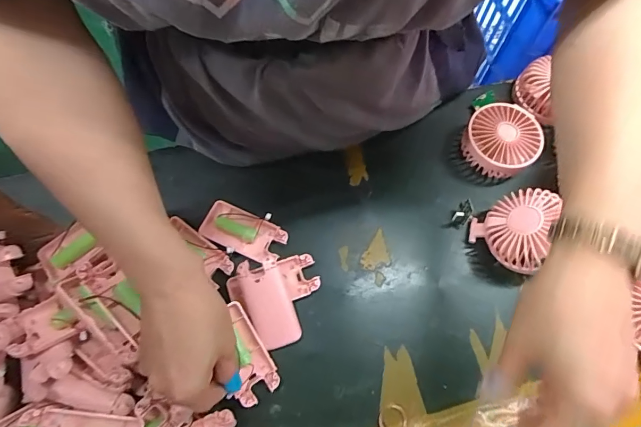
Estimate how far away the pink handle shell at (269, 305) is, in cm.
38.2
